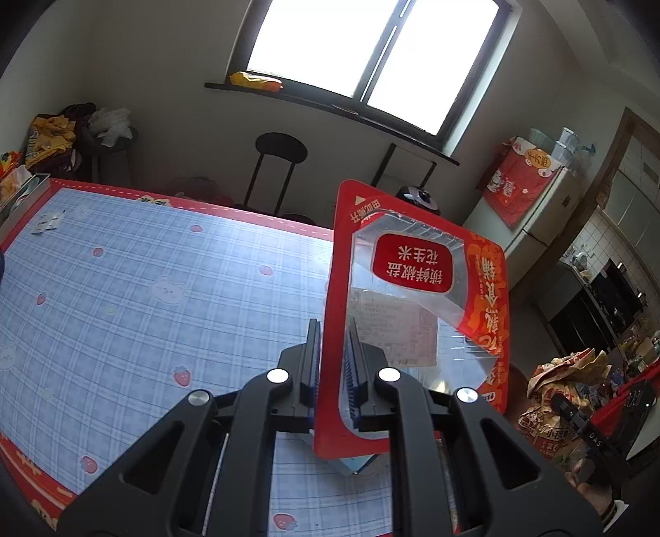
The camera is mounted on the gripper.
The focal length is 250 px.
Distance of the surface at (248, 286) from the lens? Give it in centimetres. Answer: 43.0 cm
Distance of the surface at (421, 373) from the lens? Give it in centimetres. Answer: 11.1 cm
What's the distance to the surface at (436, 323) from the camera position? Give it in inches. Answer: 4.7 in
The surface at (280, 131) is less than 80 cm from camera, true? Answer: no
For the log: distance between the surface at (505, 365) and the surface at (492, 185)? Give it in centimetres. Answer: 173.2 cm
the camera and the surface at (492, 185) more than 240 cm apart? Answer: no
